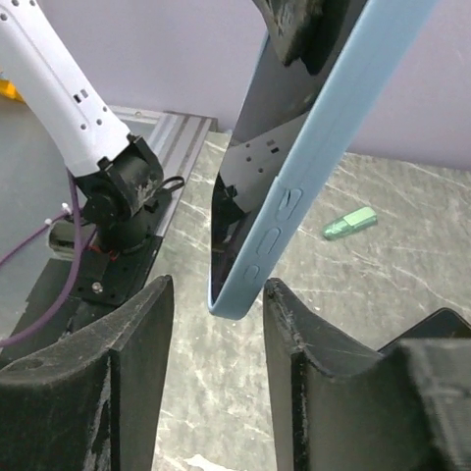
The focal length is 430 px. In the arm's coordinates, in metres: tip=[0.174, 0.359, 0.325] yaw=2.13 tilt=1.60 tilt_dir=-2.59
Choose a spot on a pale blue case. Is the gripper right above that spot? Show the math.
Pale blue case: pixel (385, 31)
Spot straight below the gripper: (218, 287)
Offset right in the picture ~ 0.030 m
Offset up in the picture ~ -0.006 m (measured parallel to the ground, though from here the point appears above the landing spot)
Picture right, in the arm's axes = (cos(yaw), sin(yaw)) = (cos(2.13), sin(2.13)) = (-0.531, 0.848)
Picture up, in the arm's axes = (-sin(yaw), cos(yaw)) = (-0.848, -0.531)
Move = offset right * picture right + offset up * picture up = 0.030 * (-0.531, 0.848) + (-0.006) * (-0.848, -0.531) = (-0.011, 0.029) m
Goal = tip + move = (0.174, 0.359) + (-0.011, 0.029) = (0.163, 0.388) m
Distance to move = sqrt((-0.011)**2 + 0.029**2) = 0.031 m
Lined up (within 0.02 m)? 0.031 >= 0.02, so no
